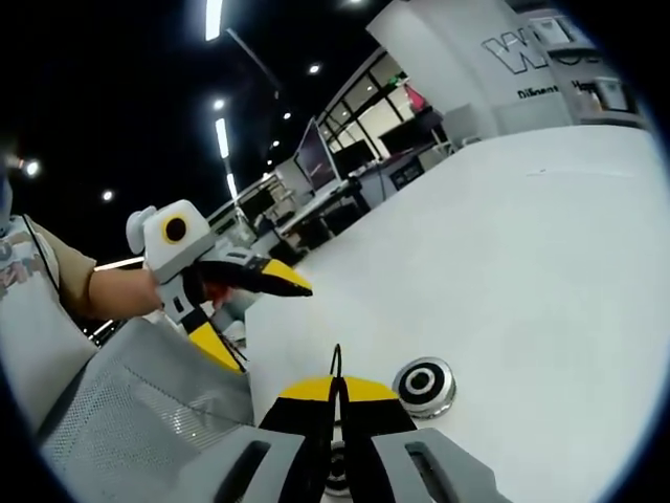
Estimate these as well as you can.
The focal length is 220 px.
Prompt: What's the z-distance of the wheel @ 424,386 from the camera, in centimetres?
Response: 11.7 centimetres

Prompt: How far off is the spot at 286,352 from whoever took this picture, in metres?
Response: 0.271 metres

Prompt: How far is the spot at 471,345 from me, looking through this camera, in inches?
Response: 5.5 inches

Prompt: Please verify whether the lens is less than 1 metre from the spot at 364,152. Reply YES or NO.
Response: NO

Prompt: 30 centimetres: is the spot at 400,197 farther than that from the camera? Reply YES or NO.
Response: YES

